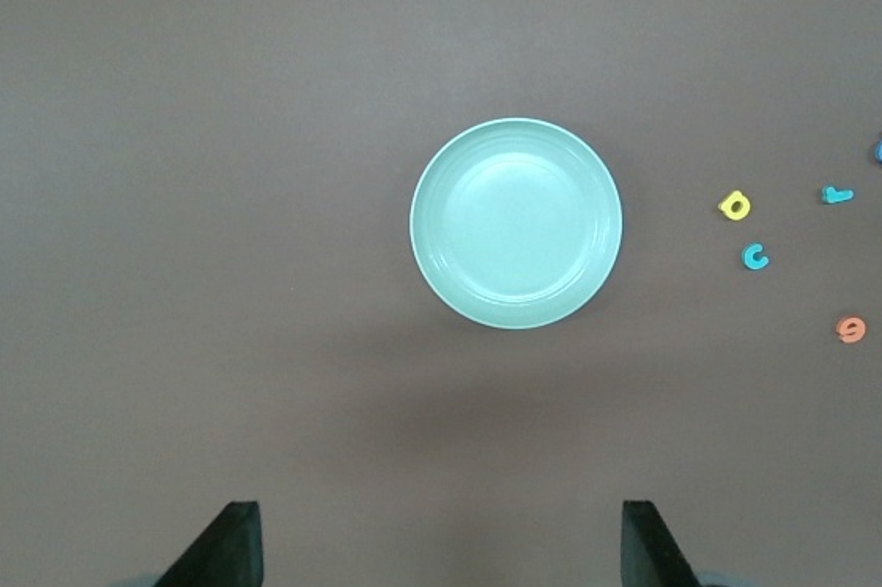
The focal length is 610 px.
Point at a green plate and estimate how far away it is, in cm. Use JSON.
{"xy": [517, 222], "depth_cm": 58.7}
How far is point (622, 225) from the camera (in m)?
0.593
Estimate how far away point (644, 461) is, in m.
0.638
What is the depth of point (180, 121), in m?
0.574
